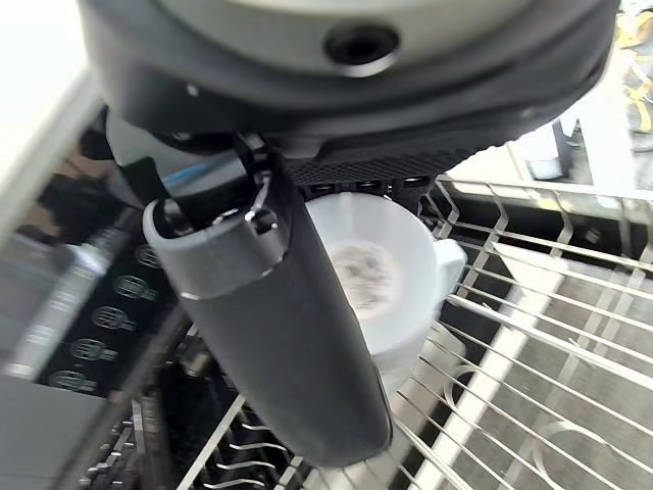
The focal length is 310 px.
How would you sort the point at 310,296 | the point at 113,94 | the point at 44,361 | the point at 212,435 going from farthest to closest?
the point at 212,435, the point at 44,361, the point at 310,296, the point at 113,94

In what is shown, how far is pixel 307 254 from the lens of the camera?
6.7 cm

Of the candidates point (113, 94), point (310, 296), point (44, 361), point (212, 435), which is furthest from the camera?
point (212, 435)

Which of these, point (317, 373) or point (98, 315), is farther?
point (98, 315)

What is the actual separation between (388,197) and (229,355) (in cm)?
8.9

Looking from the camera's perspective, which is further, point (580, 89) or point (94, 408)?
point (94, 408)

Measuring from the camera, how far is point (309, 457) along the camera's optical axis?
0.090m

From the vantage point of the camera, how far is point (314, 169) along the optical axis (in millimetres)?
86

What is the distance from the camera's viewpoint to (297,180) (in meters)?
0.093

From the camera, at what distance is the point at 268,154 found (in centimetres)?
6.0

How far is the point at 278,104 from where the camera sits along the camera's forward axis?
4.8cm

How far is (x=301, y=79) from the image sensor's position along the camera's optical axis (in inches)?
1.78

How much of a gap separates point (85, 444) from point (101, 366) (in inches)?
2.20

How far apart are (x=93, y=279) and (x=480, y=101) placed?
0.227 metres

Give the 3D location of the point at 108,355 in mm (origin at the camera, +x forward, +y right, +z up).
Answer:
(215, -148, -68)

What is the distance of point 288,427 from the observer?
0.081 meters

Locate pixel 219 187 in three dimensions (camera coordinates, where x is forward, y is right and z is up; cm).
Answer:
(5.8, -2.0, 1.3)

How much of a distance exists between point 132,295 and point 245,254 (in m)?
0.195

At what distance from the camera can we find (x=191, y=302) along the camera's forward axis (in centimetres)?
6.3

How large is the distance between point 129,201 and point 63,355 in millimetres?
107

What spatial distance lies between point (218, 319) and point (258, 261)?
0.016 metres

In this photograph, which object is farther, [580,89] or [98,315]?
[98,315]

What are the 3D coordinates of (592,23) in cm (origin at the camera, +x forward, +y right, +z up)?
(4.1, 3.6, 3.1)
